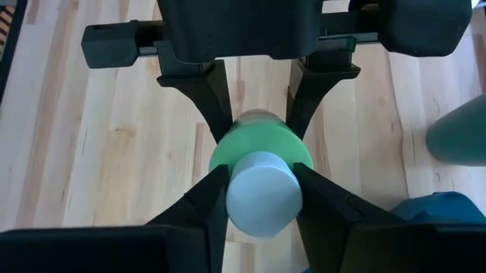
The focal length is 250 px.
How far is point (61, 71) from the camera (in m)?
0.390
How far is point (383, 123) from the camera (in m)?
0.326
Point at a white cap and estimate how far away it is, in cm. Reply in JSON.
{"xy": [263, 194], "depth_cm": 8.9}
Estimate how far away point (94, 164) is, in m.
0.351
